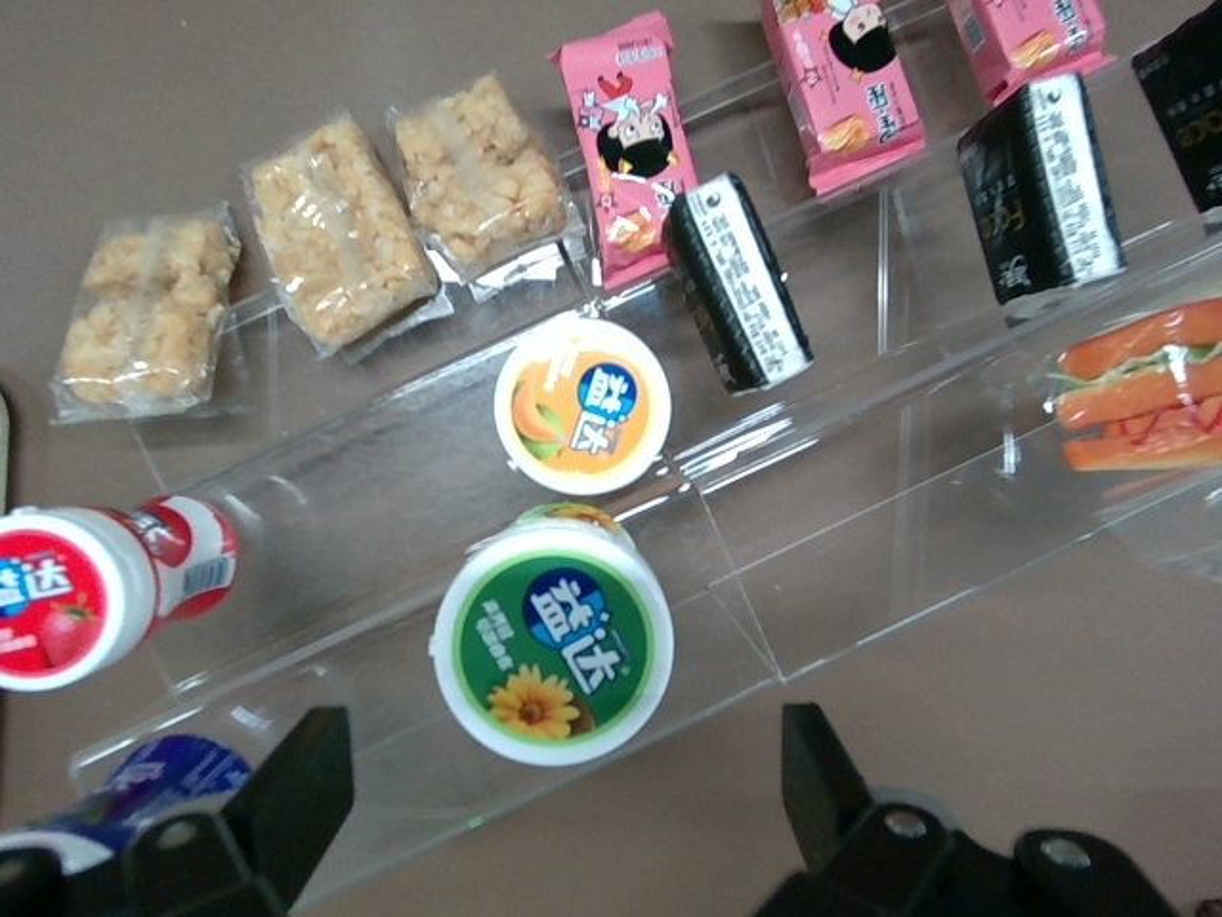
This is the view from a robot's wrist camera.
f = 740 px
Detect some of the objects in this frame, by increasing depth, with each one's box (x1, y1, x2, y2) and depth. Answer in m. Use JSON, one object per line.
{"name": "green-lidded gum container", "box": [430, 502, 674, 766], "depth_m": 0.166}
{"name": "packaged sandwich", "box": [1052, 298, 1222, 470], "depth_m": 0.223}
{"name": "orange-lidded gum container", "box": [495, 313, 672, 497], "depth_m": 0.225}
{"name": "black snack package", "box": [664, 172, 813, 394], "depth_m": 0.255}
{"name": "black snack package", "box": [957, 73, 1125, 304], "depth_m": 0.262}
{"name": "pink snack package", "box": [550, 11, 697, 290], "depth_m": 0.327}
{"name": "pink snack package", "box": [762, 0, 926, 195], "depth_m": 0.330}
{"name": "packaged sandwich", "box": [52, 204, 241, 422], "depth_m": 0.333}
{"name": "packaged sandwich", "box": [390, 75, 571, 283], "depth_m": 0.343}
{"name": "packaged sandwich", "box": [246, 115, 439, 355], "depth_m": 0.347}
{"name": "clear acrylic display rack", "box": [73, 0, 1222, 900], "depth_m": 0.403}

